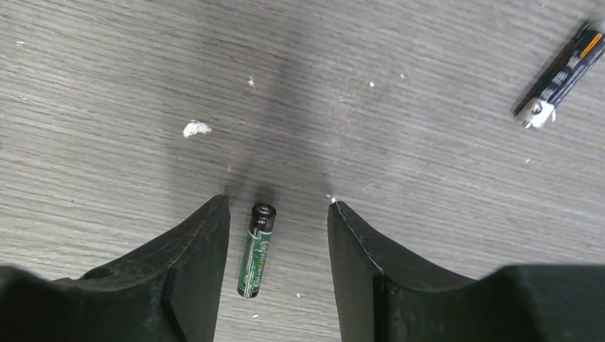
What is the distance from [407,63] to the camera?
14.0 cm

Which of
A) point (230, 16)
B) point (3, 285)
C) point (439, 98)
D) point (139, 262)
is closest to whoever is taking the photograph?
point (3, 285)

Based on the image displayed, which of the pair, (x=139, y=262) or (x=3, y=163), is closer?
(x=139, y=262)

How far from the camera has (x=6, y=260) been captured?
0.496ft

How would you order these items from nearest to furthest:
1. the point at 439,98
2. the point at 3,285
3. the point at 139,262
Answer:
the point at 3,285
the point at 139,262
the point at 439,98

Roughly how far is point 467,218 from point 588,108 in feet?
0.21

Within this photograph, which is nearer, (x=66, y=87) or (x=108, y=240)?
(x=66, y=87)

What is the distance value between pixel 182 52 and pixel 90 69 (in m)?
0.03

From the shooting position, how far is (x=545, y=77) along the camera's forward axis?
15.0 cm

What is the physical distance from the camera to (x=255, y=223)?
0.15m

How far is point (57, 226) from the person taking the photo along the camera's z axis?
5.82 inches

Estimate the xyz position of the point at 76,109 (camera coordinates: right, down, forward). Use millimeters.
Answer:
(-81, -22, 131)

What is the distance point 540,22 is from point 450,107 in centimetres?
4.3

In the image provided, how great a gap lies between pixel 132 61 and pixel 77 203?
62 mm

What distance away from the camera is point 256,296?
0.18 metres

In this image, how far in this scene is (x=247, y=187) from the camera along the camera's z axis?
15.2 cm

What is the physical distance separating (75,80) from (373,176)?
118 millimetres

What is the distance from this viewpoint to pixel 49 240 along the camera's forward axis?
0.493ft

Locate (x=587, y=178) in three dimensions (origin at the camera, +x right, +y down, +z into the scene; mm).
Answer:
(127, 3, 172)

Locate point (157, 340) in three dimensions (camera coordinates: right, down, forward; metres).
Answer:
(-0.026, 0.031, 0.067)

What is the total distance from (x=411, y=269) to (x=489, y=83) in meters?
0.10

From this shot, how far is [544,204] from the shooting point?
17.5cm

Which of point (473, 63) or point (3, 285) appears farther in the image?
point (473, 63)
